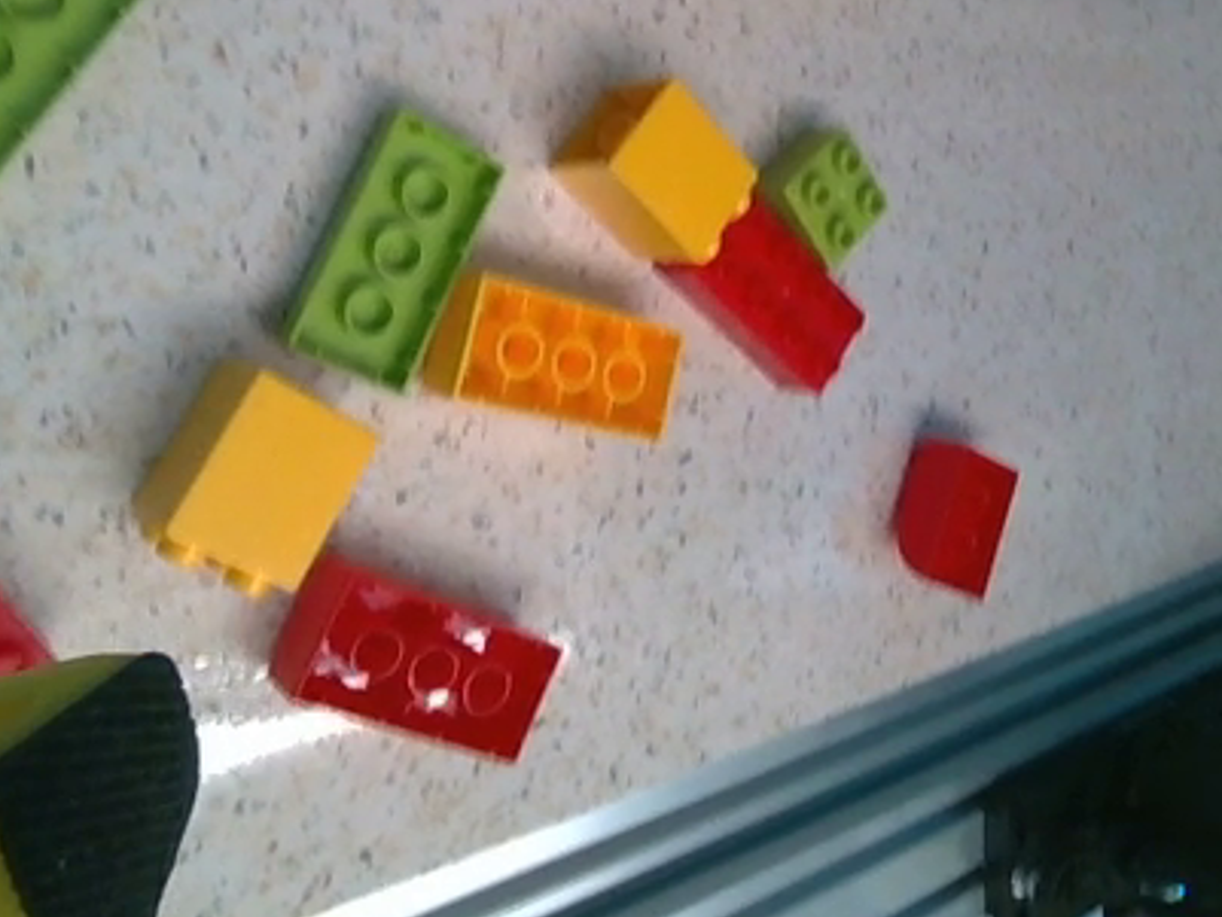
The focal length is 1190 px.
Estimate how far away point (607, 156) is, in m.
0.306
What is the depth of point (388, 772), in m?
0.302
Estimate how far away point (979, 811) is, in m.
0.449
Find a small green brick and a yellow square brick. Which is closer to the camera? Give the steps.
Small green brick: at (824, 190), depth ≈ 35.7 cm
Yellow square brick: at (659, 156), depth ≈ 30.8 cm
Comparison: 30.8 < 35.7
Closer to the camera: yellow square brick
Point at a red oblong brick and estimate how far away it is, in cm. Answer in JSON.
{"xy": [769, 306], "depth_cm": 34.6}
